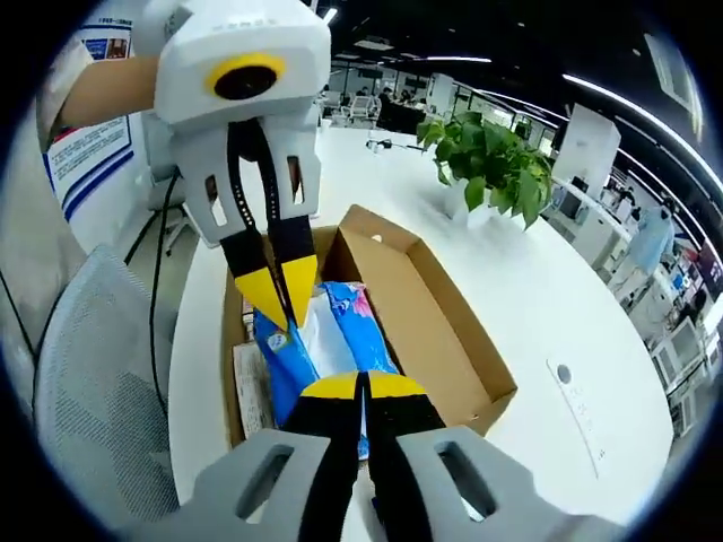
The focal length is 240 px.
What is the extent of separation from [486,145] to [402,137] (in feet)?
3.758

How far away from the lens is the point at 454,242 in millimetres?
519

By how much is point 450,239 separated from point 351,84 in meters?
6.466

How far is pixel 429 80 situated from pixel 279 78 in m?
6.867

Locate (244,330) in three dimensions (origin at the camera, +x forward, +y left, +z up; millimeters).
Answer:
(267, 149, -80)

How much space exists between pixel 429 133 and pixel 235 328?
56.8cm

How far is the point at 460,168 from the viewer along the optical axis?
47.2 cm

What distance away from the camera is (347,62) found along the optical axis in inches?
177.53

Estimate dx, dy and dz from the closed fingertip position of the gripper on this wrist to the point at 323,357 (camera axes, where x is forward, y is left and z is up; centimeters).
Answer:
(1.4, 3.6, -0.2)

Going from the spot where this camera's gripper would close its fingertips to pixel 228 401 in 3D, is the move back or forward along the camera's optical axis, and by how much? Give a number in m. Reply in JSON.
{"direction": "forward", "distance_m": 0.025}

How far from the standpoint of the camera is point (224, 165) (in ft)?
0.313

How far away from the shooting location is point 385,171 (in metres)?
0.806

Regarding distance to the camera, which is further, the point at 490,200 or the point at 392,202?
the point at 392,202

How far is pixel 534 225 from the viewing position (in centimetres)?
70.4

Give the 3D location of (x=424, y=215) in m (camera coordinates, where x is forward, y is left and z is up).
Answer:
(0.590, -0.158, 0.133)

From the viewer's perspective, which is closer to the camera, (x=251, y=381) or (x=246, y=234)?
(x=246, y=234)

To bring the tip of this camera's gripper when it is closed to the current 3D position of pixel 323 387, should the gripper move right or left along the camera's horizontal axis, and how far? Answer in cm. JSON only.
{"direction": "left", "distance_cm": 2.8}

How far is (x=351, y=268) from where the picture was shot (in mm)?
293

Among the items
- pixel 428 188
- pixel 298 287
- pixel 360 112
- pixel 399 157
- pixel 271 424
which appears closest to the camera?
pixel 298 287

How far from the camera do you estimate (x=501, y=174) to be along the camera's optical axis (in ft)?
1.408

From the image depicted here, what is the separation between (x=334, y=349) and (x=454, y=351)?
0.669 feet

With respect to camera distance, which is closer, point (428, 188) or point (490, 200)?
point (490, 200)

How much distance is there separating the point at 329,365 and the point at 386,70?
22.594ft

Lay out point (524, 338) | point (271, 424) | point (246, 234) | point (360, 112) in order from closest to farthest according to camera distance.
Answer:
point (246, 234), point (271, 424), point (524, 338), point (360, 112)

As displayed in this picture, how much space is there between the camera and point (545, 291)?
17.21 inches

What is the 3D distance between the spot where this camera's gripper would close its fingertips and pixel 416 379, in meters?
0.086

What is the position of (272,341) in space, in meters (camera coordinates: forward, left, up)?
(0.135, 0.056, -0.046)
